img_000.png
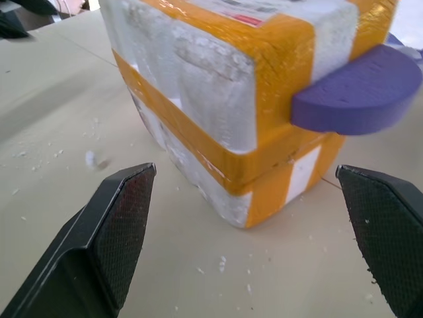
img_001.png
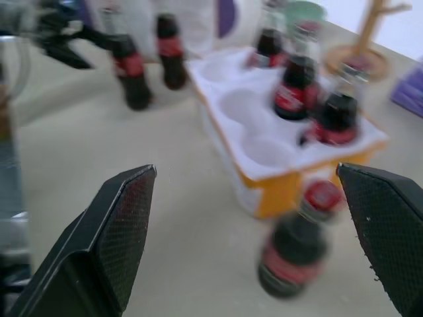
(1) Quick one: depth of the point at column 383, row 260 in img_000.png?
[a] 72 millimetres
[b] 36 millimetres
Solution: a
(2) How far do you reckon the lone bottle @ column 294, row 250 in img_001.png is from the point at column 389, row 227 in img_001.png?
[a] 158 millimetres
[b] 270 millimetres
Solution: a
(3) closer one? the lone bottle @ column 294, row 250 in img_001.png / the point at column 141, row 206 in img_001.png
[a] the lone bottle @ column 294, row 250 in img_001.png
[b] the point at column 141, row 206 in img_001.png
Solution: b
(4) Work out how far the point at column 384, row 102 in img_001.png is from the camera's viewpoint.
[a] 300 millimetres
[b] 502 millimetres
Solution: b
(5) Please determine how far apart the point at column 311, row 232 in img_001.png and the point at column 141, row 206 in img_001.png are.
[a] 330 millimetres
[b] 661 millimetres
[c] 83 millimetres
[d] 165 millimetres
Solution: d
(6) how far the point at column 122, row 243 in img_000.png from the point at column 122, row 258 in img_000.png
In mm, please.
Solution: 4 millimetres
